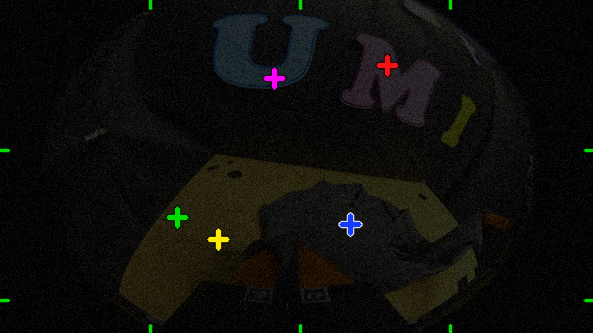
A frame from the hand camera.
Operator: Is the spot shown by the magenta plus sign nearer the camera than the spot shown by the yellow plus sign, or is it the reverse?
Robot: The spot shown by the yellow plus sign
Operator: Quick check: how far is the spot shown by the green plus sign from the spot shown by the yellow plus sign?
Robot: Roughly 14.4 cm
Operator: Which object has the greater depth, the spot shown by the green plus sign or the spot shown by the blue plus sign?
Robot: The spot shown by the blue plus sign
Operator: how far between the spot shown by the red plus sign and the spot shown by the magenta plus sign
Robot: Roughly 35.0 cm
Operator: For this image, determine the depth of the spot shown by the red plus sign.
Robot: Roughly 35.5 cm
